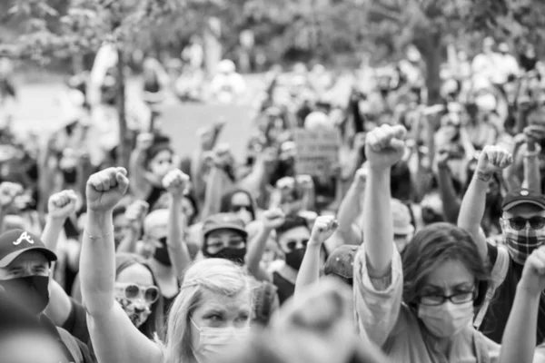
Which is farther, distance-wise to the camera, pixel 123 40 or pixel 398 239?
pixel 123 40

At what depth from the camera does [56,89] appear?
1307 inches

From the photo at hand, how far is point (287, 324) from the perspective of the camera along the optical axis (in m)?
1.75

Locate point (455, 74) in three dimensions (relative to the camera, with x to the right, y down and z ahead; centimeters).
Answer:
(329, -192, 1748)

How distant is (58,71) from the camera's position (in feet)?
109

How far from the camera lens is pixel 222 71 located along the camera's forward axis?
15.8m

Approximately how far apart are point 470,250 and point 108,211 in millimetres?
1279

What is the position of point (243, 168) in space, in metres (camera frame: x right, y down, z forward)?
(-0.34, -0.16, 11.61)

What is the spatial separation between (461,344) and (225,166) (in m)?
6.84

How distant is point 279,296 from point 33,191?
8094mm

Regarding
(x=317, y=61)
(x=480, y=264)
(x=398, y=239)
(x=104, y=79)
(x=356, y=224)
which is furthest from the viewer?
(x=317, y=61)

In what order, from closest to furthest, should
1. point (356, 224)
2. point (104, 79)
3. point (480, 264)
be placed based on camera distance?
point (480, 264) < point (356, 224) < point (104, 79)

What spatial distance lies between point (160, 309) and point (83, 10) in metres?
4.95

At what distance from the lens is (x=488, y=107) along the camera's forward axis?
13.0 metres

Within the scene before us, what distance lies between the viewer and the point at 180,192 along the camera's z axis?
5352 millimetres

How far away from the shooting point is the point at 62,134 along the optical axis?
49.8ft

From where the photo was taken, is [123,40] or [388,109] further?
[388,109]

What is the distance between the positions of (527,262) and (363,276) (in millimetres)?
526

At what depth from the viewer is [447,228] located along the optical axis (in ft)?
11.3

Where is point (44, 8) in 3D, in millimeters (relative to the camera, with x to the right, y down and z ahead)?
(-2252, -1706, 9602)

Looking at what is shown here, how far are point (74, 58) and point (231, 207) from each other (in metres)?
15.9

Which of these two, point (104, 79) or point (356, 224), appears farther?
point (104, 79)

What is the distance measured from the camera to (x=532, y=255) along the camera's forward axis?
10.2 feet
